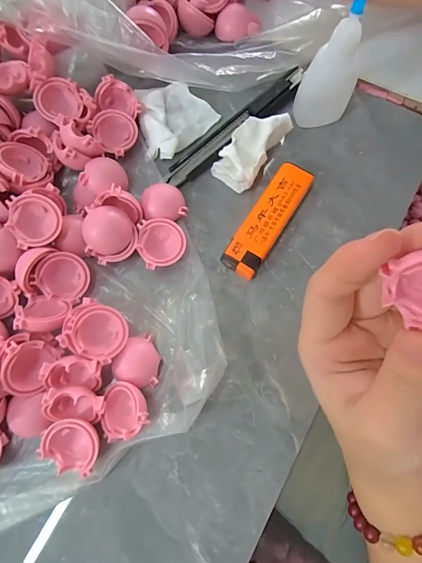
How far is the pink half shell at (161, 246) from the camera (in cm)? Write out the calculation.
Edges: (161, 218), (161, 267)
True span ≈ 3.0 cm
Span in the image = 267 - 218 = 49 px
Focal length ≈ 340 px
Distance = focal length · true span / span in the image = 340 · 3.0 / 49 = 20.8 cm
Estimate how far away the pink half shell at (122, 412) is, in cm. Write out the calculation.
Edges: (125, 381), (125, 440)
True span ≈ 3.1 cm
Span in the image = 440 - 381 = 59 px
Distance = focal length · true span / span in the image = 340 · 3.1 / 59 = 17.9 cm
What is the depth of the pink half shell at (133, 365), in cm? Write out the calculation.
Edges: (140, 336), (140, 389)
True span ≈ 3.0 cm
Span in the image = 389 - 336 = 53 px
Distance = focal length · true span / span in the image = 340 · 3.0 / 53 = 19.2 cm
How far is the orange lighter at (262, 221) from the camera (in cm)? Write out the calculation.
Edges: (300, 167), (234, 271)
True span ≈ 7.9 cm
Span in the image = √((300 - 234)² + (271 - 167)²) = 123 px
Distance = focal length · true span / span in the image = 340 · 7.9 / 123 = 21.8 cm
